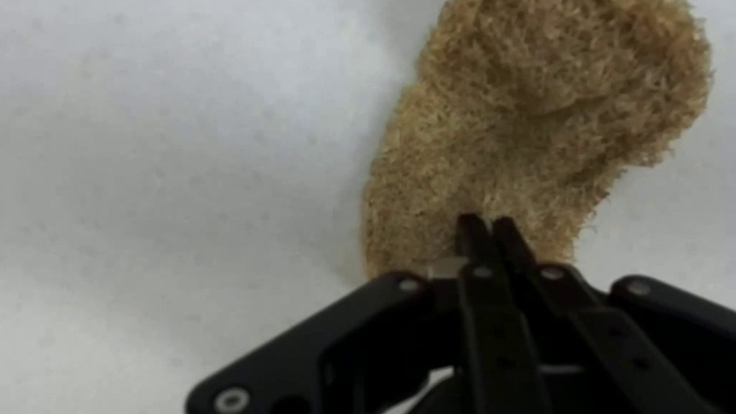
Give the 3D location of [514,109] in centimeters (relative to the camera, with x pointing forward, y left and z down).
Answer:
(15.4, -4.3, -2.9)

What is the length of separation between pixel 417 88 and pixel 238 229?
82 mm

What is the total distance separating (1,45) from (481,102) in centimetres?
15.3

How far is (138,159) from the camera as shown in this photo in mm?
185

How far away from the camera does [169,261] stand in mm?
200

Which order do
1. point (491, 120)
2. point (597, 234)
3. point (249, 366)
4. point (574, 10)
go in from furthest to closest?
point (597, 234), point (491, 120), point (574, 10), point (249, 366)

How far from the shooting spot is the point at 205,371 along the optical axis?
0.218 metres

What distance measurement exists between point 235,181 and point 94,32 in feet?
0.206

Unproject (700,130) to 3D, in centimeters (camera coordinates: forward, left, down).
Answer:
(16.3, -10.6, -2.4)

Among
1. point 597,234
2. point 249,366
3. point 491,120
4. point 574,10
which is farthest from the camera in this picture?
point 597,234

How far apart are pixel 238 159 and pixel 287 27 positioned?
47 mm

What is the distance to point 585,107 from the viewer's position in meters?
0.149

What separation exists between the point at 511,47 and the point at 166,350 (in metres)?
0.173

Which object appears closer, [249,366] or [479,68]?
[249,366]

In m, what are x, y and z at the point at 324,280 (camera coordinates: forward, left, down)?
(0.197, 0.016, 0.027)

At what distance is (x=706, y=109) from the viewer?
16.0 centimetres

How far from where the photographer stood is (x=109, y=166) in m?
0.187

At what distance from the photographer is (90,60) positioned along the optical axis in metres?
0.173

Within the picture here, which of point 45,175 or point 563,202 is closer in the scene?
point 563,202

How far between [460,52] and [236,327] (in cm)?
13.4

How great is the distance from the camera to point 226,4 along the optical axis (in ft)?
0.533

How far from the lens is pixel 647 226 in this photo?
0.178m

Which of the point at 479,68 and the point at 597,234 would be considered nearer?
the point at 479,68
